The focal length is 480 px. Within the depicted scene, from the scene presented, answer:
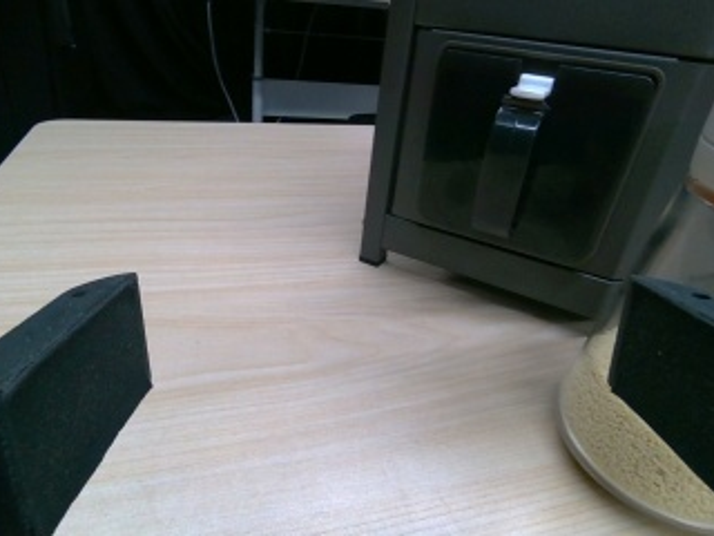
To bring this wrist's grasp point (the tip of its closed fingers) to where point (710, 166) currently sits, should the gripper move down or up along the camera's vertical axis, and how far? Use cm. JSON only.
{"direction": "up", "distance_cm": 2.9}

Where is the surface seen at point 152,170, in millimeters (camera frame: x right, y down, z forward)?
(-143, -68, 331)

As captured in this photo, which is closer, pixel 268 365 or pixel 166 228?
pixel 268 365

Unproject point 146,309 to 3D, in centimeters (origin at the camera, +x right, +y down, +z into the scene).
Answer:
(-8.7, 1.7, 19.5)

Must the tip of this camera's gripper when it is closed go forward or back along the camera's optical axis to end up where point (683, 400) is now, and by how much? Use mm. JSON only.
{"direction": "back", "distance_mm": 32}

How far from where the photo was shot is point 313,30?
1.882 m

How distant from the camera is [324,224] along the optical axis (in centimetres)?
29.0

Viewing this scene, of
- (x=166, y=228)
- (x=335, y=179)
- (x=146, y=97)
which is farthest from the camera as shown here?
(x=146, y=97)

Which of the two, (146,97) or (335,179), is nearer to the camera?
(335,179)

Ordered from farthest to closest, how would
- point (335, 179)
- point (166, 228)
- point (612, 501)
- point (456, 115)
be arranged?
point (335, 179)
point (166, 228)
point (456, 115)
point (612, 501)

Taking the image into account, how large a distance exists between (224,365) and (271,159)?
0.246 meters

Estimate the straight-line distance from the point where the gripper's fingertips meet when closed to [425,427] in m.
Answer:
0.069

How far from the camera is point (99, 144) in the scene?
1.210 ft

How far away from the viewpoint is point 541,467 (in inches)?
6.04

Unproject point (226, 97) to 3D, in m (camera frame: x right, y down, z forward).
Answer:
(-0.547, -0.714, 1.992)

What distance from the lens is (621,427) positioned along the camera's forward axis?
0.133 metres

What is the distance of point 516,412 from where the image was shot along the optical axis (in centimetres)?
17.4

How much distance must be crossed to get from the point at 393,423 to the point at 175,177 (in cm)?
24.2

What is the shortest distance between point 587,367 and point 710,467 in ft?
0.238

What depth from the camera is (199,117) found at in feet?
6.698

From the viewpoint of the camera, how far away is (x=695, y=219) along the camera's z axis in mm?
117

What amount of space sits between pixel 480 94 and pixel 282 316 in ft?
0.384

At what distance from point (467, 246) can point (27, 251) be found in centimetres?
20.6

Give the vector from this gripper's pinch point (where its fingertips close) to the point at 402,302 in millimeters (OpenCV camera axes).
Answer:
(16, 9, 113)

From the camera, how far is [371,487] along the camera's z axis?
0.138m

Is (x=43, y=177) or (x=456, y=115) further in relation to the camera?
(x=43, y=177)

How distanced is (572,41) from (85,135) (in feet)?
1.220
